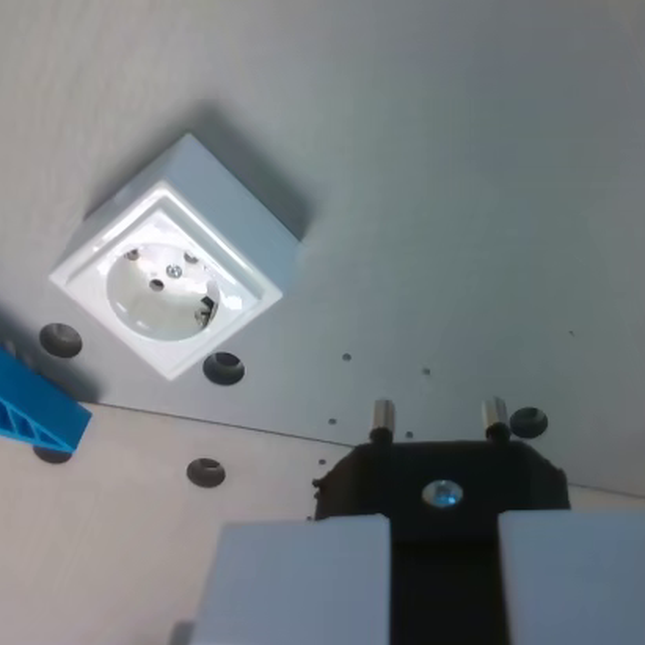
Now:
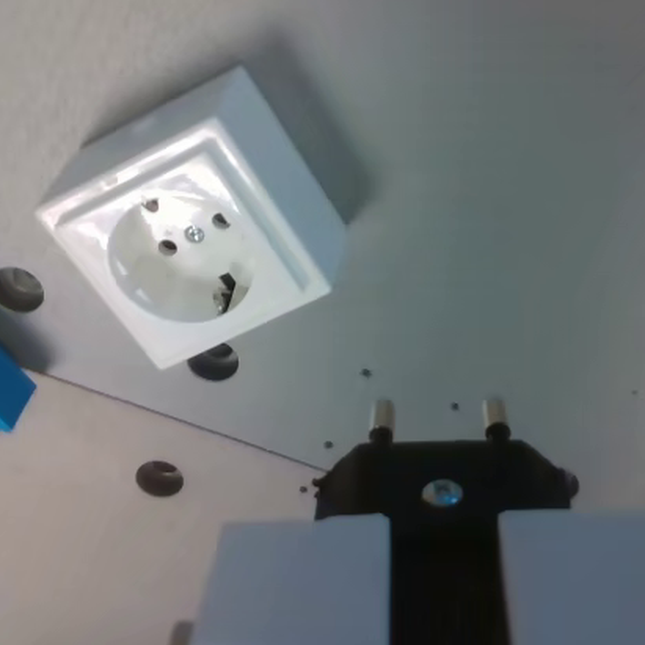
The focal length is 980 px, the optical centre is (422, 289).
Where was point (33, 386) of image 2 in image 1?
[89, 414]
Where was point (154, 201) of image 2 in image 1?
[134, 252]
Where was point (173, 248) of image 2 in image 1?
[160, 285]
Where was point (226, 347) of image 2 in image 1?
[231, 356]
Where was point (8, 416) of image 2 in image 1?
[72, 440]
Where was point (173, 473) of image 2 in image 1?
[216, 467]
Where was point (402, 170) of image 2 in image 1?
[333, 188]
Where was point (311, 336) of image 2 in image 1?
[296, 335]
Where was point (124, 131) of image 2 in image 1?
[110, 201]
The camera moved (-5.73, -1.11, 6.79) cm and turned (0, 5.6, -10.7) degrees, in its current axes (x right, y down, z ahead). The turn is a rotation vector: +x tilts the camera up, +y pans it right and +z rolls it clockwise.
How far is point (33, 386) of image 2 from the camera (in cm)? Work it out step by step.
Match in image 1: (89, 414)
Lens distortion: small
Corrected for the turn = (89, 414) rotated by (0, -5.6, 10.7) degrees = (-40, 343)
Disparity in x = -40 - 33 = -73 px
Pixels from centre = -40 - 422 = -462 px
Depth = (focal length × move right - pixels from centre × move ahead) / disparity = (980 × (-5.73) - (-462) × 6.79) / (-73) = (-5615.4 - (-3136.98)) / (-73) = -2478.42 / (-73) = 34.0 cm
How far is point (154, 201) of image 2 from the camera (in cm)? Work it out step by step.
Match in image 1: (134, 252)
Lens distortion: small
Corrected for the turn = (134, 252) rotated by (0, -5.6, 10.7) degrees = (40, 187)
Disparity in x = 40 - 154 = -114 px
Pixels from centre = 40 - 422 = -382 px
Depth = (focal length × move right - pixels from centre × move ahead) / disparity = (980 × (-5.73) - (-382) × 6.79) / (-114) = (-5615.4 - (-2593.78)) / (-114) = -3021.62 / (-114) = 26.5 cm
